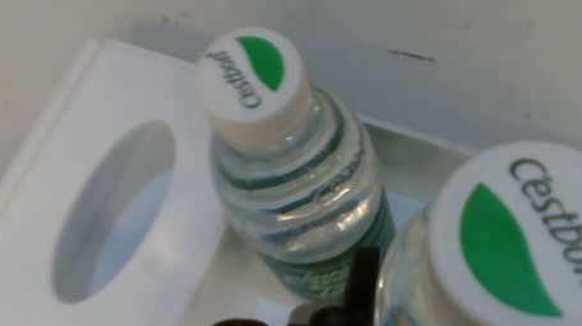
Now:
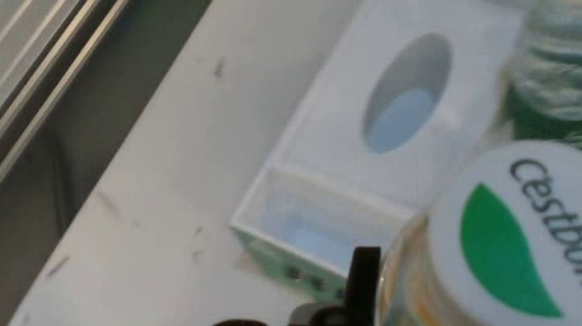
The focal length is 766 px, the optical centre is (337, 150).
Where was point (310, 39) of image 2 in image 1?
[48, 103]
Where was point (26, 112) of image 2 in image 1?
out of view
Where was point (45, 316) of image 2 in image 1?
out of view
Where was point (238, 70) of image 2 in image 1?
out of view
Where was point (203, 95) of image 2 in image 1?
out of view
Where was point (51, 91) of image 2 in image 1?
out of view
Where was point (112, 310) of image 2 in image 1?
out of view
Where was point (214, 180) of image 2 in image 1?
out of view
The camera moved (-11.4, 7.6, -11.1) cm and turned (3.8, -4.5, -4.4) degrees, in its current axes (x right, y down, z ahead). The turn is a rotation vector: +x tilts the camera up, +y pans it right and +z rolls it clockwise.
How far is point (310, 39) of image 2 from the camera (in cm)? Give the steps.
Match in image 1: (48, 103)
Lens distortion: small
Corrected for the turn = (48, 103) rotated by (-3.8, 4.5, 4.4) degrees = (118, 135)
Shift in x = 118 - 310 = -192 px
Pixels from centre = 118 - 337 = -219 px
Depth = (focal length * move right - pixels from centre * move ahead) / shift = (766 * (-11.4) - (-219) * (-11.1)) / (-192) = (-8732.4 - 2430.9) / (-192) = -11163.3 / (-192) = 58.1 cm
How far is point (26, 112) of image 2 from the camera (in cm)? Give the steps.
Match in image 1: out of view, so can't triangulate
Depth ≈ 61.6 cm
